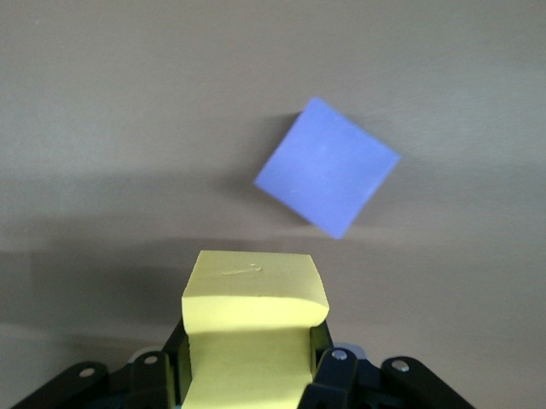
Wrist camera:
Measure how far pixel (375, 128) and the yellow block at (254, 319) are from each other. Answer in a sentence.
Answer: distance from pixel (375, 128) to the yellow block at (254, 319) is roughly 17.1 centimetres
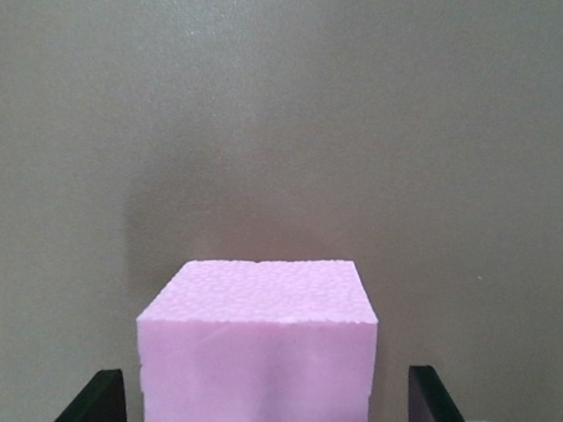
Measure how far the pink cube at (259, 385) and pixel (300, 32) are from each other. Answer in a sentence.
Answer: distance from the pink cube at (259, 385) to pixel (300, 32) is roughly 11.5 centimetres
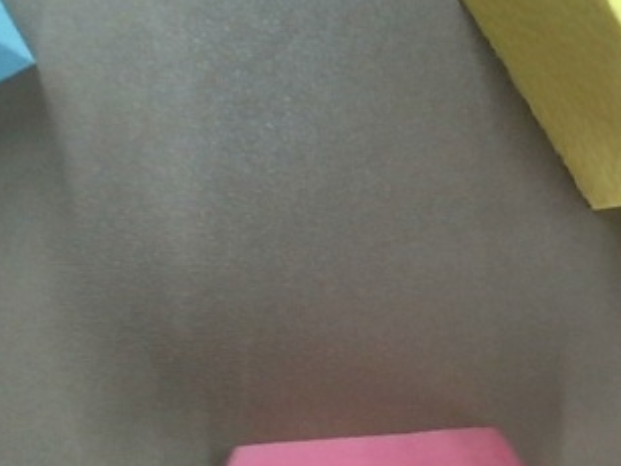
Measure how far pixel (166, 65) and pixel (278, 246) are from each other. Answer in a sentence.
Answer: distance from pixel (166, 65) to pixel (278, 246) is roughly 4.5 centimetres
